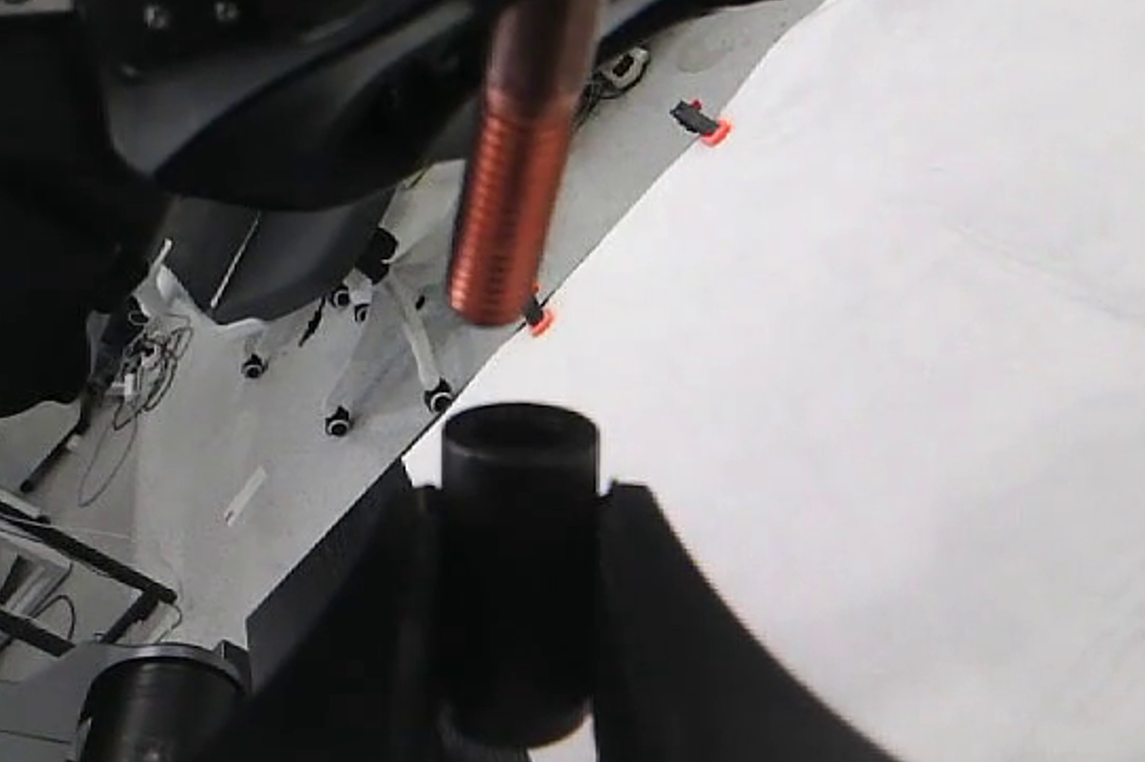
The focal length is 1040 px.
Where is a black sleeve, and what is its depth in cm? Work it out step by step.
Position in the image: (514, 575)
Edges: (505, 747), (528, 404)
Apparent span = sqrt((528 - 505)**2 + (747 - 404)**2) = 344 px
Actual span ~ 3.4 cm
Distance = focal length * actual span / apparent span = 1040 * 3.4 / 344 = 10.3 cm
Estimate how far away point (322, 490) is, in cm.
243.8
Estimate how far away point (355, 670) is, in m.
0.081
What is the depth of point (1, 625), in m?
2.444
